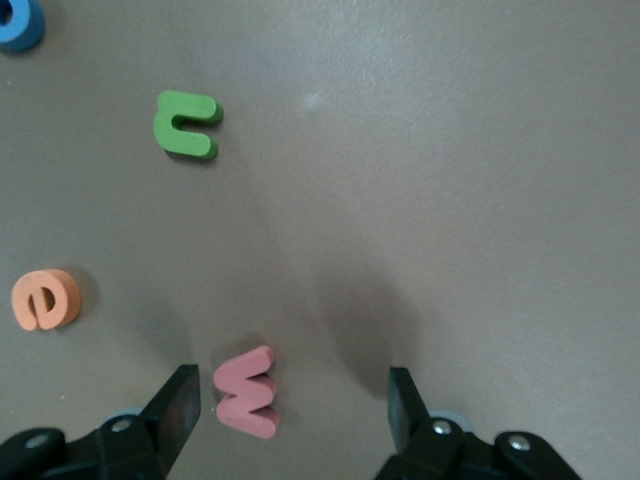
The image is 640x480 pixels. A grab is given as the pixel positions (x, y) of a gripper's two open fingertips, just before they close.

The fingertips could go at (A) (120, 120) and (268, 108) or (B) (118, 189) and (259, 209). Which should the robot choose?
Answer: A

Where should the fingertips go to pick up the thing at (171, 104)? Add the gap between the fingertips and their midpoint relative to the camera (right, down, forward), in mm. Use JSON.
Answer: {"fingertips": [[137, 118], [247, 135]], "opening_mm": 46, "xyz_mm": [-52, -46, 154]}

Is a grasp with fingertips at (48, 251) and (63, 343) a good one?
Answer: Yes

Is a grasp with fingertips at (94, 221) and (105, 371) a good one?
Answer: No

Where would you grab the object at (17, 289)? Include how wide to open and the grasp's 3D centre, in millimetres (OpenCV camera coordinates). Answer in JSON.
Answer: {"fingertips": [[34, 245], [63, 349]], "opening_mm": 46, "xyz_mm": [-117, 24, 164]}

